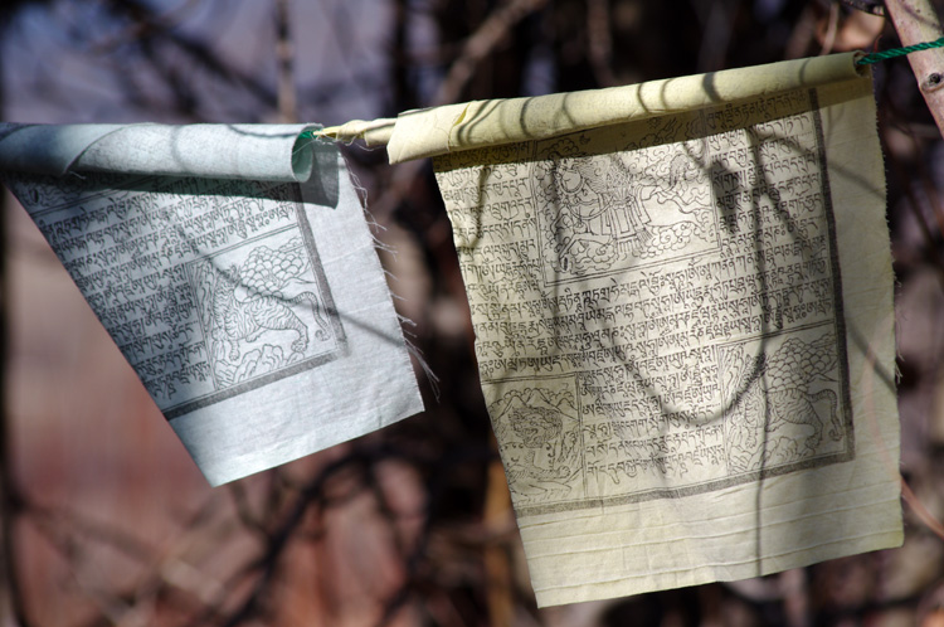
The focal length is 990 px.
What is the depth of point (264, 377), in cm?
48.0
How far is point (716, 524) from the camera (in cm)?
46.0
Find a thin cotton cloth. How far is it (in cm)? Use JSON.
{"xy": [684, 327], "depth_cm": 45.4}
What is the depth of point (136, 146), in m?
0.477
